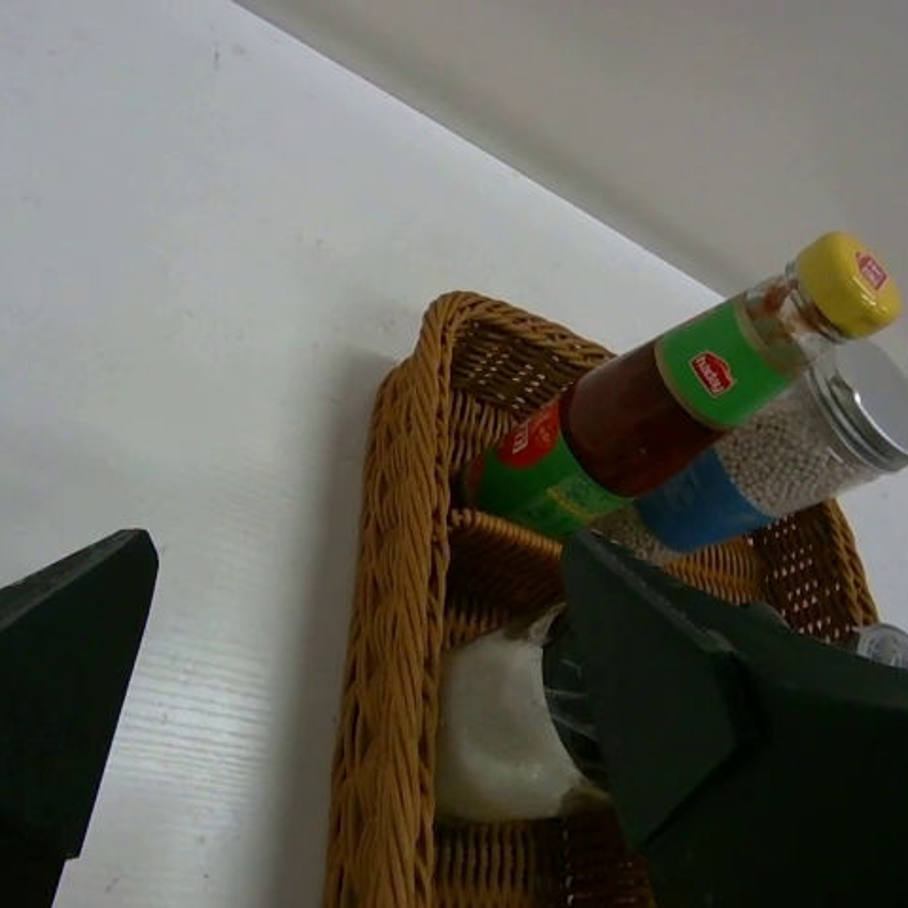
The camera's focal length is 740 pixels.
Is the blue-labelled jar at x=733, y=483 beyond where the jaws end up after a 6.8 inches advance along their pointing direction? Nope
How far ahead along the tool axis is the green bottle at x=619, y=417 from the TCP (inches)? Approx. 4.0 inches
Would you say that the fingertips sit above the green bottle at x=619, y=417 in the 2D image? Nope
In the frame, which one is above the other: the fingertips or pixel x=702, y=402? Pixel x=702, y=402
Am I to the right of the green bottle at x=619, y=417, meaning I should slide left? Nope
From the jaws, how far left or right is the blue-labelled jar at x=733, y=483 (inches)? Right: 6.2 inches
